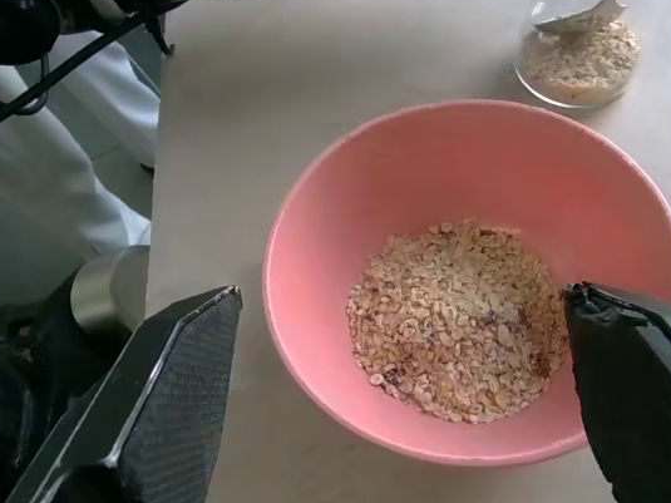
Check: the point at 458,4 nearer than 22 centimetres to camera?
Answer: no
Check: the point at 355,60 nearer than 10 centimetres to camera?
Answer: no
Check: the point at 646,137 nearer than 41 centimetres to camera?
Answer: yes
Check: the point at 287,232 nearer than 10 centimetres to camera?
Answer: no
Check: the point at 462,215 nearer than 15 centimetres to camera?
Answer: no
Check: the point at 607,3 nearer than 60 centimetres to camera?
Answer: yes
